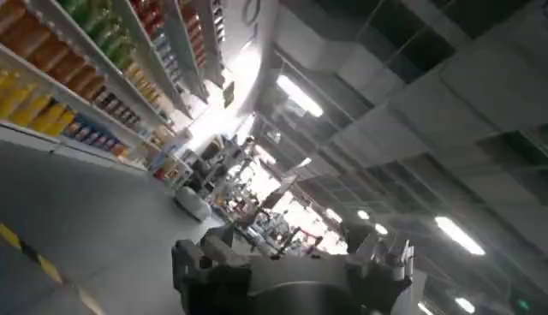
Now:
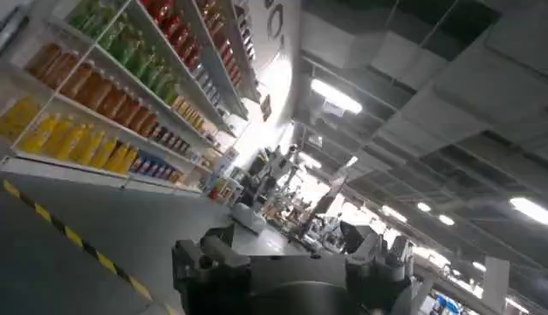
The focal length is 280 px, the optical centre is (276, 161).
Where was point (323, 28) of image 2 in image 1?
[298, 26]
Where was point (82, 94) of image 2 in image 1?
[9, 36]
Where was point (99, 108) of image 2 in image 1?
[31, 56]
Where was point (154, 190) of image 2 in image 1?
[90, 160]
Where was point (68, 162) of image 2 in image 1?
out of view
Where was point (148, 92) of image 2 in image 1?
[97, 51]
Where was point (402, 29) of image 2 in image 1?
[370, 44]
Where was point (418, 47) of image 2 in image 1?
[381, 65]
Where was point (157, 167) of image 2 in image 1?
[97, 136]
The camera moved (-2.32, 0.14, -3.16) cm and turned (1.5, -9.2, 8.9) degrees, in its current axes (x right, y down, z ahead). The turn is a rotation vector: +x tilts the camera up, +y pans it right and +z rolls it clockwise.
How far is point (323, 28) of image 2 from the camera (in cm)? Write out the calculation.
Match in image 1: (298, 26)
Lens distortion: small
Without the rotation = (298, 26) rotated by (-1.5, 9.2, -8.9) degrees = (322, 27)
Parallax in x = 322 - 323 = -1 px, too small to triangulate
Depth ≈ 486.7 cm
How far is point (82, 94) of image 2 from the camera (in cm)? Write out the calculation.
Match in image 1: (9, 36)
Lens distortion: small
Without the rotation = (9, 36) rotated by (-1.5, 9.2, -8.9) degrees = (73, 93)
Parallax in x = 73 - 82 = -9 px, too small to triangulate
Depth ≈ 147.4 cm
